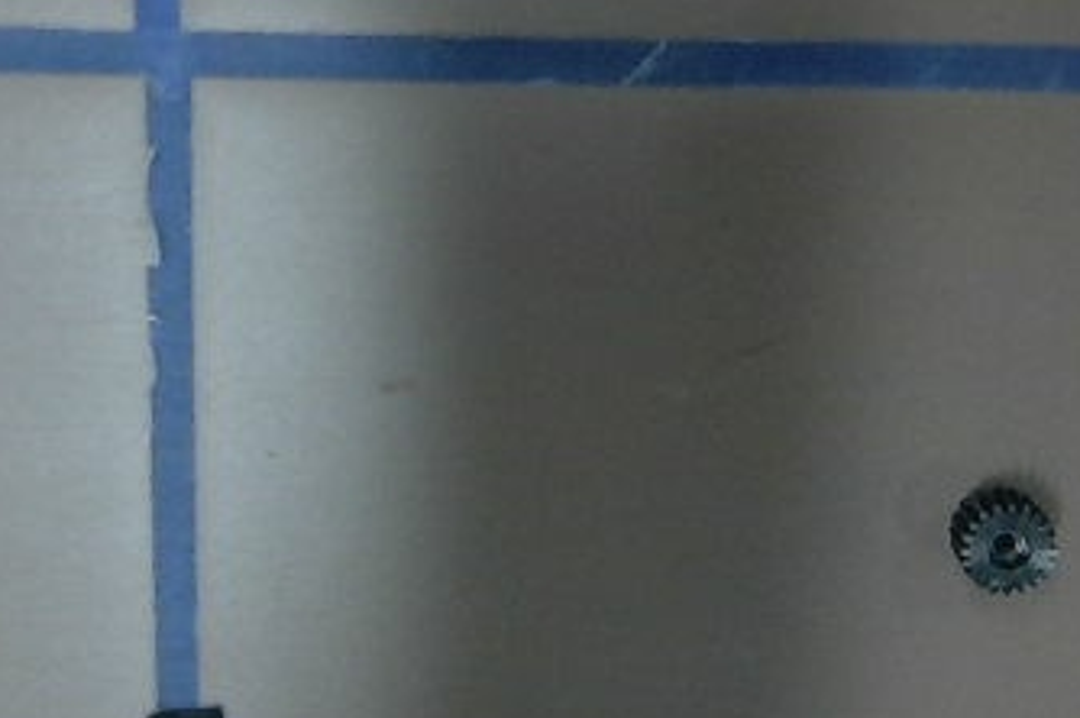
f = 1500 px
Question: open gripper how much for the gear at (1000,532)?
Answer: 2.5 cm or so.

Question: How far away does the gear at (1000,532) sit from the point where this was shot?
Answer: It's about 33.6 cm away.

